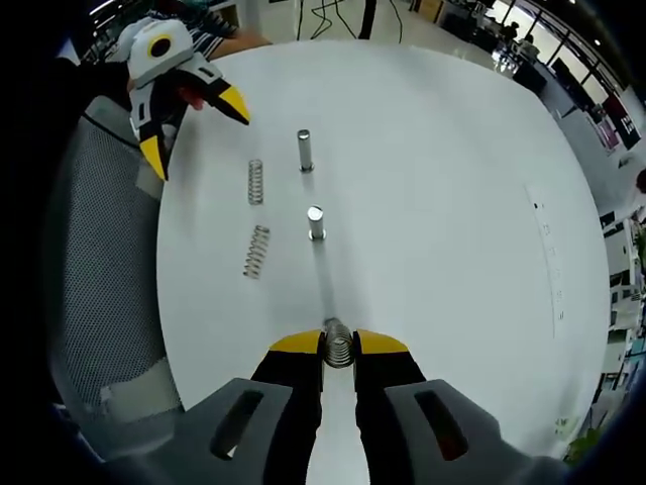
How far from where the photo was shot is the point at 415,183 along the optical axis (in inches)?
9.43

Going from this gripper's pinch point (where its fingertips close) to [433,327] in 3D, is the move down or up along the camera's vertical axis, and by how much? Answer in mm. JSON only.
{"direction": "down", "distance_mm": 31}

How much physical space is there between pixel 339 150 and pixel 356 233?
0.11 m

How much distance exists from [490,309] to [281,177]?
0.982 feet

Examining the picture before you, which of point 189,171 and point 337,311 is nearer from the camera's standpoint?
point 337,311

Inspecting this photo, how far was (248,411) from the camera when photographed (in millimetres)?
46

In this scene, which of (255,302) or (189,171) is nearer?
(255,302)

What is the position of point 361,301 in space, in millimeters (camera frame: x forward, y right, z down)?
(199, 30, 59)

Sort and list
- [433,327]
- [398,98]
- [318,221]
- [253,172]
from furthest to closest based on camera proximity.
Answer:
[398,98] > [253,172] > [433,327] > [318,221]

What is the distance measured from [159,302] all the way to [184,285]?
0.05 meters

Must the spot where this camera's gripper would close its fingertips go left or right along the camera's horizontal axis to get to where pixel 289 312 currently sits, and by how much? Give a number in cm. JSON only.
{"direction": "left", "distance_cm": 4.4}

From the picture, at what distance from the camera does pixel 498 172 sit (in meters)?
0.26

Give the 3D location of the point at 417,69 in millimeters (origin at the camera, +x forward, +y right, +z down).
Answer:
(327, 188, -373)

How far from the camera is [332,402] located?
0.17 meters

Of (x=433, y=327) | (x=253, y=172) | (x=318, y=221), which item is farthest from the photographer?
(x=253, y=172)

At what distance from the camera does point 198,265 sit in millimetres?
201

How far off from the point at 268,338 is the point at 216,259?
9.9cm

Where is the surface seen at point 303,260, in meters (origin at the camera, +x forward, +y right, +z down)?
(0.208, -0.027, 0.020)

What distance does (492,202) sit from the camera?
24.1 centimetres

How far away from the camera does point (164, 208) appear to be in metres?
0.22

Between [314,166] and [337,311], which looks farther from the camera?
[314,166]

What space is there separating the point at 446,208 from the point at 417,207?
0.137ft

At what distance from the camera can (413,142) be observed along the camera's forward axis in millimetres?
259

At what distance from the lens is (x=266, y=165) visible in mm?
238

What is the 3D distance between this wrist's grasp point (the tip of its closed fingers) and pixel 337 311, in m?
0.07

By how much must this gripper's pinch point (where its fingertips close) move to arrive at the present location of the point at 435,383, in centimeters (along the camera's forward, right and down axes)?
(-7.2, 3.1, -1.4)

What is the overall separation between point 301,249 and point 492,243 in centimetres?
24.1
